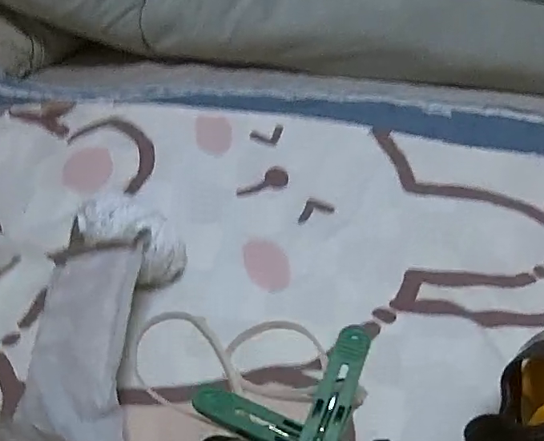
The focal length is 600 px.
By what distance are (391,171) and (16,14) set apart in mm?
515

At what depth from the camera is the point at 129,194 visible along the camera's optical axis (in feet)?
1.42

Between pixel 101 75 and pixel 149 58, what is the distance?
6.2 centimetres

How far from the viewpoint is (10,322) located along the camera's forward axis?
0.35m

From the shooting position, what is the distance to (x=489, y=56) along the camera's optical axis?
0.58 m

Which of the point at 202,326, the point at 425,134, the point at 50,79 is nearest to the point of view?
the point at 202,326

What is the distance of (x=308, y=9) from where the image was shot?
0.61 meters

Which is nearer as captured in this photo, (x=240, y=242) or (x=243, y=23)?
(x=240, y=242)

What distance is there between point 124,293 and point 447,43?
0.43m

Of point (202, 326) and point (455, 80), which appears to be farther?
point (455, 80)

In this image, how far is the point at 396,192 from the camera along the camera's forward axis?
0.42m

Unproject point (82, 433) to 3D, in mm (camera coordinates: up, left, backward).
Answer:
(-98, 91, -259)

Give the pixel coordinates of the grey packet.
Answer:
(85, 361)

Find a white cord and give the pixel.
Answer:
[220, 351]

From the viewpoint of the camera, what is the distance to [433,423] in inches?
11.00

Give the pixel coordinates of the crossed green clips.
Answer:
(316, 432)

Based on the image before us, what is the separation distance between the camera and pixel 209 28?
2.060 ft

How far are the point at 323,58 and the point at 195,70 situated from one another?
0.14 metres

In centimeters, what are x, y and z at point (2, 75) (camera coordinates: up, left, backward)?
(17.6, 31.1, -63.2)

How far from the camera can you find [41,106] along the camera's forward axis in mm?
531
